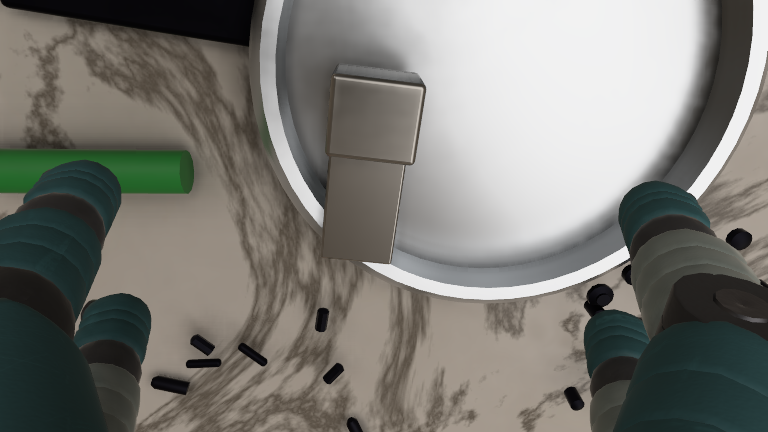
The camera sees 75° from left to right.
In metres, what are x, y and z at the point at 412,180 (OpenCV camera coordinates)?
(0.021, -0.026, 0.368)

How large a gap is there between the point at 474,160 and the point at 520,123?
0.041 metres

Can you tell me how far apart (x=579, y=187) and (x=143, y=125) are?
0.323m

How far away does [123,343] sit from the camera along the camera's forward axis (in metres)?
0.117

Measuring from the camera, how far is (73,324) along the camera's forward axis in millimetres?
76

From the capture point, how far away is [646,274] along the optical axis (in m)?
0.088

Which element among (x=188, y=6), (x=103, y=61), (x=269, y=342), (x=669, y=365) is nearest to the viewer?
(x=669, y=365)

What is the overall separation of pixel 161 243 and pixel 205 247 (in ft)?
0.113

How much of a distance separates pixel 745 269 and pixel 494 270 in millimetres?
314

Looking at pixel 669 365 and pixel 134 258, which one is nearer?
pixel 669 365

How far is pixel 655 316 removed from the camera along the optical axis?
0.266 ft

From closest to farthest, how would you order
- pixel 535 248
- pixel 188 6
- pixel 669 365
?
pixel 669 365 < pixel 188 6 < pixel 535 248

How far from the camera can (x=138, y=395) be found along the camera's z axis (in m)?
0.110

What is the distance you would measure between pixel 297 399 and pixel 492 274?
22.9cm

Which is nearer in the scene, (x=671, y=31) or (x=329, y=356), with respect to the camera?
(x=671, y=31)

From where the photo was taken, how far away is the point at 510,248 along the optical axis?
39.2 centimetres

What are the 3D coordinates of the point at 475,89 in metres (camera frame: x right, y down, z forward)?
(0.062, -0.086, 0.343)

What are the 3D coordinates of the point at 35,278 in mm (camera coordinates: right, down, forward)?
(-50, 9, 73)

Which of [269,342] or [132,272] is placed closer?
[132,272]

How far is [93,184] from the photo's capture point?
0.106 metres

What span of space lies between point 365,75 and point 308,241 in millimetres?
184

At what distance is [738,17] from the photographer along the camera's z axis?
312 millimetres

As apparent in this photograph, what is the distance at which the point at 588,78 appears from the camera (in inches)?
13.44
